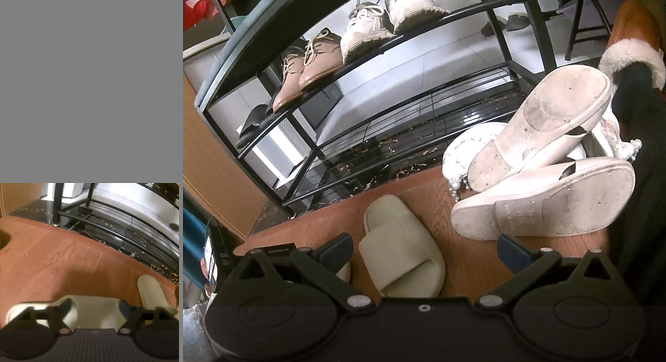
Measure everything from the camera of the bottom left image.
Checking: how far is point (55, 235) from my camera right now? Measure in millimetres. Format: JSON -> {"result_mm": 307}
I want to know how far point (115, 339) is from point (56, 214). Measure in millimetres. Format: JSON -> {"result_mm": 372}
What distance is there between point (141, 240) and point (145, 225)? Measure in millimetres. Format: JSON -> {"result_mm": 264}
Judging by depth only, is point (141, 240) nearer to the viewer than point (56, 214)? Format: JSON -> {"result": false}
